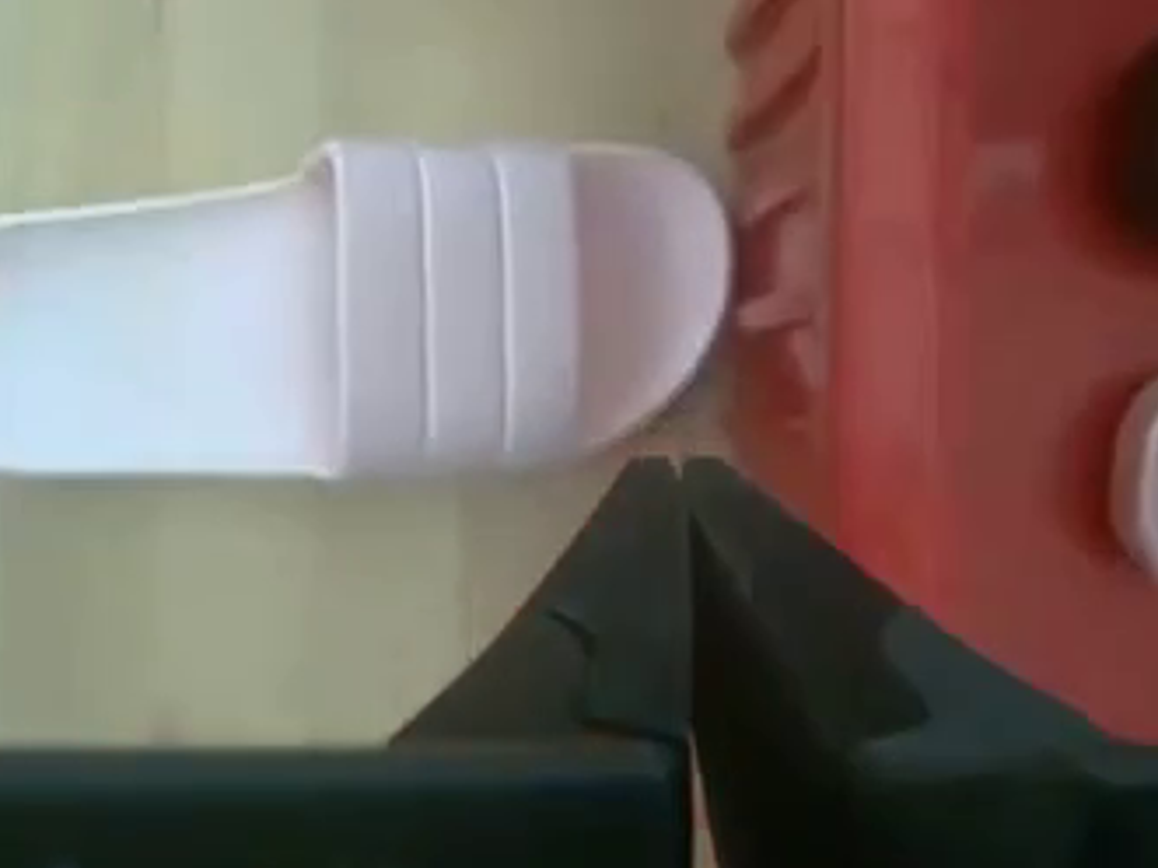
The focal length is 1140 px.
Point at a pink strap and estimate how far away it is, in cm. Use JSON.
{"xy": [456, 218], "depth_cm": 33.2}
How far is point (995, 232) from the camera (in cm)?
38.8
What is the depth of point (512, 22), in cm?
38.0
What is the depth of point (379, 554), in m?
0.36
